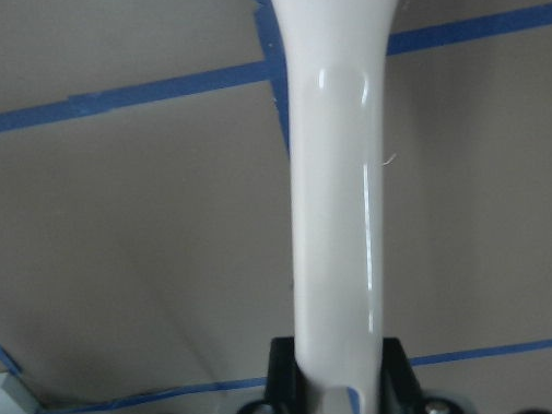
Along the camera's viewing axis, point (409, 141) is 25.8 cm out.
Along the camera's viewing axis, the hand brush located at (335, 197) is 12.2 cm out.
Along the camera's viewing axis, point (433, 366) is 37.7 cm out.
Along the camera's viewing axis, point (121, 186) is 27.9 cm out.
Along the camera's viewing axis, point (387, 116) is 24.9 cm out.
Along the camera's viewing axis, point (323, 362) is 13.0 cm out.
